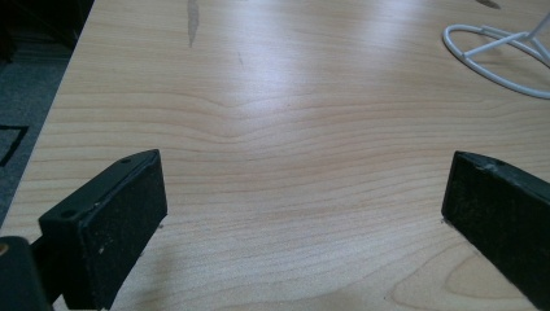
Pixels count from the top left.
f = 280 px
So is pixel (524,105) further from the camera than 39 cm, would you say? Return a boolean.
False
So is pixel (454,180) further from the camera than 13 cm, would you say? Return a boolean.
False
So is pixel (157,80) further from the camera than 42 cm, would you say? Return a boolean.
False
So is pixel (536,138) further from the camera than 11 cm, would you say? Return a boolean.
True
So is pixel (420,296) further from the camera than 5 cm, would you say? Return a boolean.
True
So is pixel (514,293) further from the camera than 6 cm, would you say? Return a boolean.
True
